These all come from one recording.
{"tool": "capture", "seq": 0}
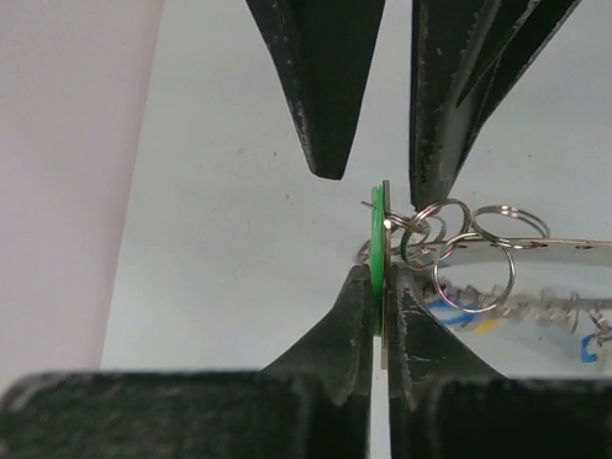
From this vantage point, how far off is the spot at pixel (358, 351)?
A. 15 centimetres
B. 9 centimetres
B.
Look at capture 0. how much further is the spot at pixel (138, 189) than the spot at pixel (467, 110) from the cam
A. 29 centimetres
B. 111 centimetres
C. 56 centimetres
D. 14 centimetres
C.
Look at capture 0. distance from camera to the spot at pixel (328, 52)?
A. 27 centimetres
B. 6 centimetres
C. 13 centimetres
C.
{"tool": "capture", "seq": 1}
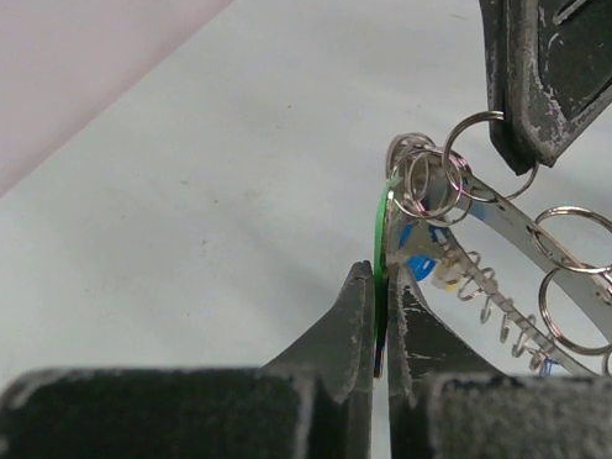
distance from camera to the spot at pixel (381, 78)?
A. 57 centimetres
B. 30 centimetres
A.
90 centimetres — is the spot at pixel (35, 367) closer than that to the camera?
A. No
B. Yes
B.
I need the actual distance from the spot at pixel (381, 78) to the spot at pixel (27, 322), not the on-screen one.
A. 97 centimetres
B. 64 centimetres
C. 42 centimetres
C.
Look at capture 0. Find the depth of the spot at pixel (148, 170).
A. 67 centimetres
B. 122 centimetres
A.
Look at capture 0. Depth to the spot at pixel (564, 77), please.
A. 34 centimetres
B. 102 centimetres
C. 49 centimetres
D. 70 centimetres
A.
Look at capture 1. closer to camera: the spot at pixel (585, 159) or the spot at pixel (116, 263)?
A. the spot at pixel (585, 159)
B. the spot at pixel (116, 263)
A.
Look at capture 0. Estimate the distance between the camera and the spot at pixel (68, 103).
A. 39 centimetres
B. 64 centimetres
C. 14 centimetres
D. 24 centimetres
B.
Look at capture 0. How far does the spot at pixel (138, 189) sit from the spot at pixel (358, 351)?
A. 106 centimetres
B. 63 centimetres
B.
